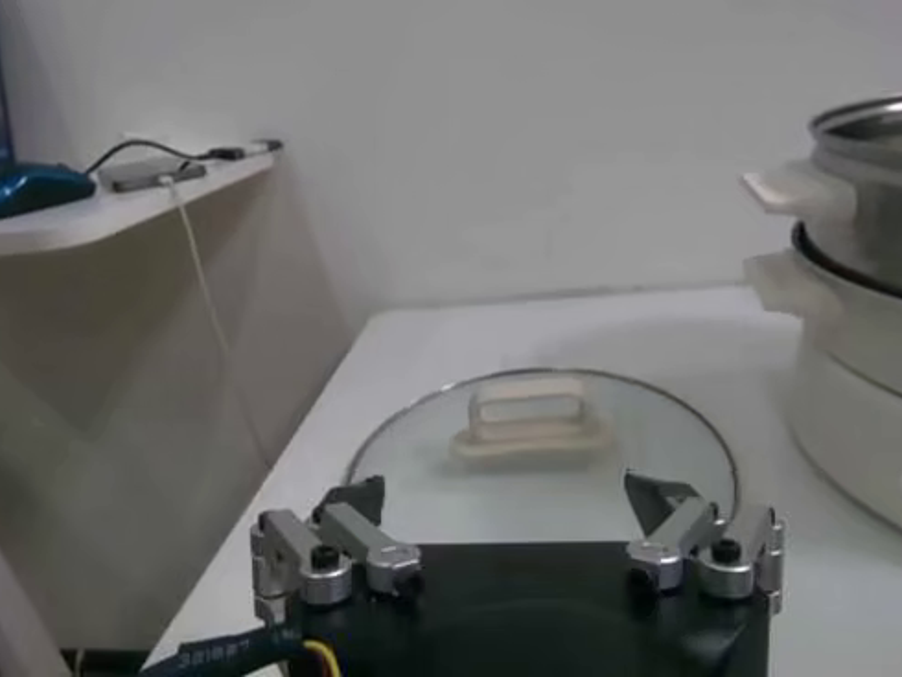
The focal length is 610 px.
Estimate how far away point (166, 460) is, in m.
0.94
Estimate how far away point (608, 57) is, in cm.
63.4
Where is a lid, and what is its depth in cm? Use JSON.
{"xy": [503, 457], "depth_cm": 46.2}
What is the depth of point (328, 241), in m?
0.76
